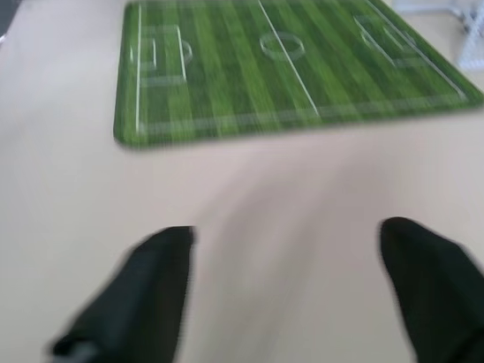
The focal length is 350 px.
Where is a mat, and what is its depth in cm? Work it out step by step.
Pixel: (288, 66)
Edges: (118, 76), (424, 40)
Size in pixels = √((424 - 118)² + (76 - 40)²) = 308 px
Actual size ≈ 24.6 cm
Depth = focal length × actual size / size in pixels = 350 × 24.6 / 308 = 28.0 cm
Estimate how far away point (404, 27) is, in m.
0.307
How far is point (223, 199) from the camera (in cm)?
17.3
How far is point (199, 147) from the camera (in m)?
0.200
